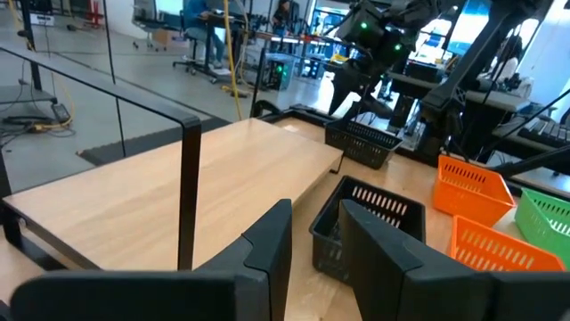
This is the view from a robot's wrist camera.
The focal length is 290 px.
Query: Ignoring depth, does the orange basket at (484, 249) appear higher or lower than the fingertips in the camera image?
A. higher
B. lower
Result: B
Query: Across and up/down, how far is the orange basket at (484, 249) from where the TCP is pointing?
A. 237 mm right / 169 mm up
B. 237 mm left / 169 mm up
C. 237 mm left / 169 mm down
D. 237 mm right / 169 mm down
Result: D
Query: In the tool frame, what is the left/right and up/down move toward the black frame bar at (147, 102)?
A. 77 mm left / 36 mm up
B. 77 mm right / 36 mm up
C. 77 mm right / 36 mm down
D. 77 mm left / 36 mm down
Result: A
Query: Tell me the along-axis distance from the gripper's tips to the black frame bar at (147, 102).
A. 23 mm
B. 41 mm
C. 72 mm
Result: B
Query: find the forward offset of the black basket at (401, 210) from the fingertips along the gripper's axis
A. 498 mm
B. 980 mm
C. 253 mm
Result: C
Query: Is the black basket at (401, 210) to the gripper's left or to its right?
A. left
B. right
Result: B
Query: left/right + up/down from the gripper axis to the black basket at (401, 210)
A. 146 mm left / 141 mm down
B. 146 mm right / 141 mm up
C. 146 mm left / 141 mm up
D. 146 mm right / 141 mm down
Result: D
